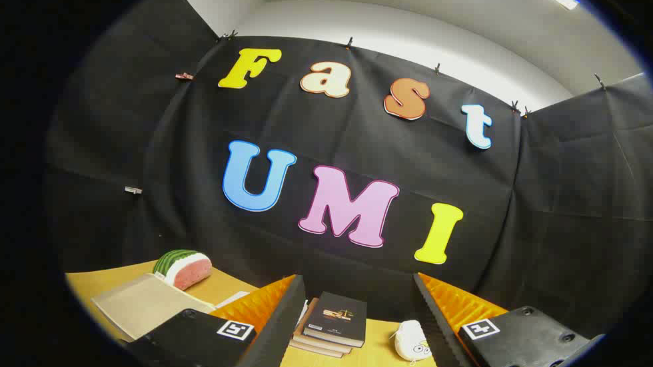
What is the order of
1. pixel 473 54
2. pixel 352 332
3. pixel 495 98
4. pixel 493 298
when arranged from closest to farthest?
pixel 352 332
pixel 493 298
pixel 495 98
pixel 473 54

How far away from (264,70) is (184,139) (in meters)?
0.581

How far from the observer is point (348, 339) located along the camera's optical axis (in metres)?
0.413

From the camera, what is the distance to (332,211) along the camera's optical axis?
88.1 cm

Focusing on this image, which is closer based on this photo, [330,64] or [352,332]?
[352,332]

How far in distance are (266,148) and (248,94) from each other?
364mm

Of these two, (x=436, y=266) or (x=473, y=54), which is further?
(x=473, y=54)

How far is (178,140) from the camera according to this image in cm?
95.7

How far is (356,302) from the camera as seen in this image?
0.647 metres

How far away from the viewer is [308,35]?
1.097 meters

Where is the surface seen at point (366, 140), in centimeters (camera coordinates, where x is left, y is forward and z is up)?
(-16.7, 90.1, 21.2)

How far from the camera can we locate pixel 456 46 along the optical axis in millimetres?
1035

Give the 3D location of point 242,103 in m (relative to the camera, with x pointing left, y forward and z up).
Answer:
(0.432, 0.973, 0.451)

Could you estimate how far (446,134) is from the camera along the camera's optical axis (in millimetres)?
888

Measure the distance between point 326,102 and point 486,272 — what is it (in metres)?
1.222

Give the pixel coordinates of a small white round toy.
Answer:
(411, 342)

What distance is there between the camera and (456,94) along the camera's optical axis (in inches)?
35.81

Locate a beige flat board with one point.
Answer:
(143, 302)

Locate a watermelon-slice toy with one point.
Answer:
(183, 268)

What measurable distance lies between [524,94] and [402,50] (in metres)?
0.964
